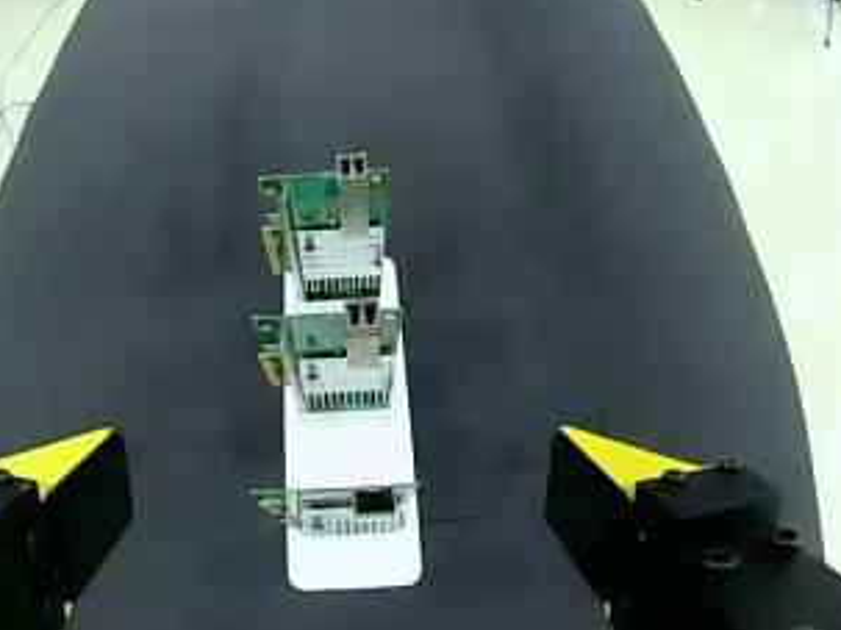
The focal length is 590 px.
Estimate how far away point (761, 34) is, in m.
1.83
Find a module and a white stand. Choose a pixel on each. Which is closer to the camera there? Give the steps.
Module: at (326, 217), depth ~ 31.5 cm
White stand: at (345, 448), depth ~ 35.3 cm
Compare the depths: 31.5 < 35.3
Closer to the camera: module
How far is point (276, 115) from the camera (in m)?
0.51
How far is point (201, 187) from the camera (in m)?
0.47
